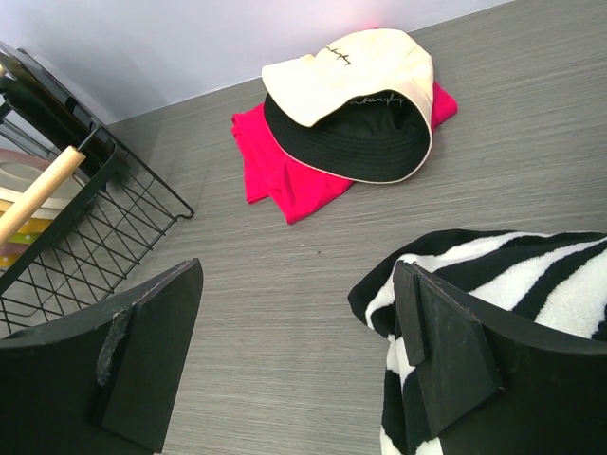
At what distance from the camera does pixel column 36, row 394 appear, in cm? About 6.0 cm.
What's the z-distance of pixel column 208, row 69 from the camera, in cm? That's 63.6 cm.
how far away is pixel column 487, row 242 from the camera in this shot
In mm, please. 317 mm, roughly.
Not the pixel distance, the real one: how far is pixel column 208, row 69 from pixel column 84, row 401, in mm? Straight line: 653 mm.
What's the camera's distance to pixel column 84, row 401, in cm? Estimated at 7.3 cm.
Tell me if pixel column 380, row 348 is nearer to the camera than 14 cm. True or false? False
